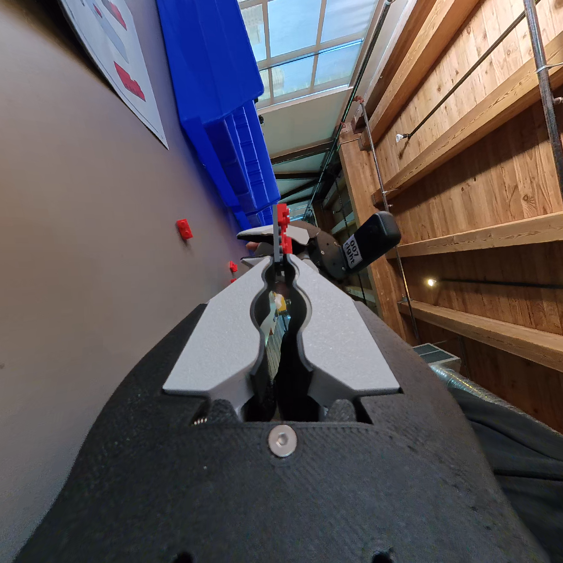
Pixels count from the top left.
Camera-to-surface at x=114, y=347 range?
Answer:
around 97 millimetres
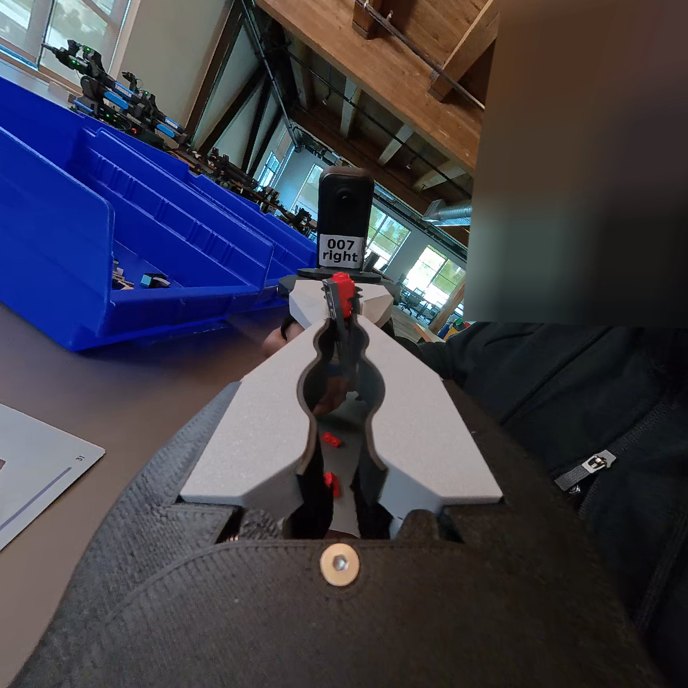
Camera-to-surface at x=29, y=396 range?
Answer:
around 163 millimetres
